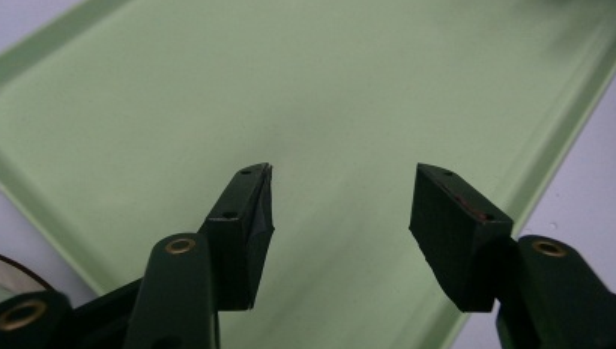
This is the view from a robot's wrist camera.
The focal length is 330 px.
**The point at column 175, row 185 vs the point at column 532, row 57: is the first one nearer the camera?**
Yes.

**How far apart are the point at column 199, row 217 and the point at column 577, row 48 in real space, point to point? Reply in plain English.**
They're about 0.261 m apart.

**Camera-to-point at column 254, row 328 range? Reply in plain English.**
I'd estimate 0.146 m.

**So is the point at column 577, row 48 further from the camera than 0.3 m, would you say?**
No.

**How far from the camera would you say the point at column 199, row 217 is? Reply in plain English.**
Its depth is about 0.162 m.

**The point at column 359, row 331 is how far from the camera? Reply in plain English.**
Around 0.148 m.

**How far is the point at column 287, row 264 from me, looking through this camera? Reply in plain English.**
Close to 0.157 m.

